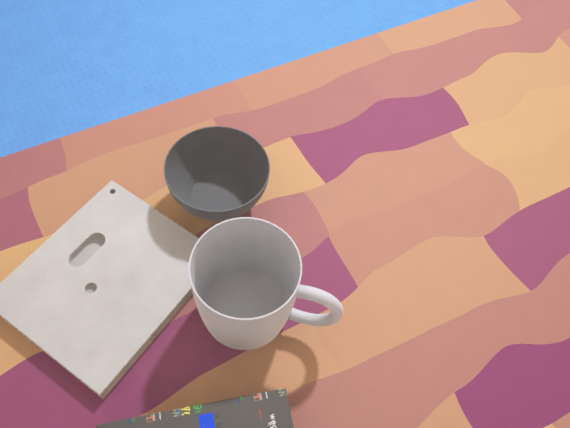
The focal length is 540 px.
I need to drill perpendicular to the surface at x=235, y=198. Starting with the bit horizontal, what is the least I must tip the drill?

around 90°

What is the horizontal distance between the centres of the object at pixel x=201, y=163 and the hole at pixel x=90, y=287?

around 14.2 cm

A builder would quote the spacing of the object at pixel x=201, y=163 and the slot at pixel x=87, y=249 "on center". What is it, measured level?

around 12.7 cm

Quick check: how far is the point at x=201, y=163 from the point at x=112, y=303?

around 15.5 cm

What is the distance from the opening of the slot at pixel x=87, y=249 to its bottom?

around 0.8 cm

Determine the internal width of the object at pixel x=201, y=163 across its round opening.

around 9.1 cm

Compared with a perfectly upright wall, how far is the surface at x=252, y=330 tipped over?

around 1°

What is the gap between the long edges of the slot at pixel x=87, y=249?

around 1.6 cm

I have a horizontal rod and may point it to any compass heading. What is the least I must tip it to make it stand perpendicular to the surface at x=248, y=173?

around 35°

